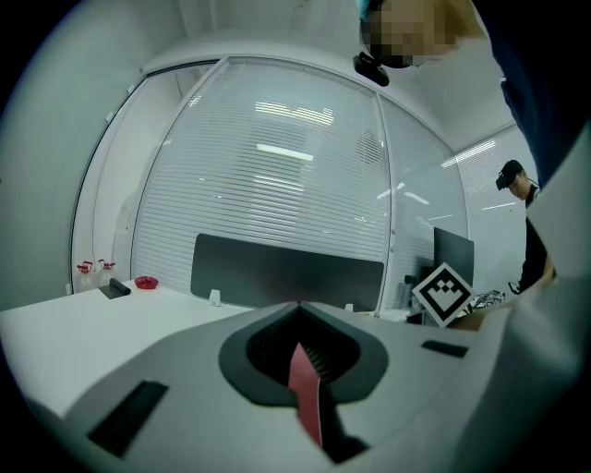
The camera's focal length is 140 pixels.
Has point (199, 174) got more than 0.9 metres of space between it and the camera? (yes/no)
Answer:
no
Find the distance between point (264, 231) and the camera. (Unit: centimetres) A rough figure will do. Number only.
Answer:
54
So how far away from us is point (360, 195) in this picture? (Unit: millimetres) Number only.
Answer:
632
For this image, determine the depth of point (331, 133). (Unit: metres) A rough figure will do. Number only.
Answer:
0.64
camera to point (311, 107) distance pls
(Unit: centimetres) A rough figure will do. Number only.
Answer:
63
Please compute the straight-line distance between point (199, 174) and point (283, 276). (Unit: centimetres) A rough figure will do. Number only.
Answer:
56
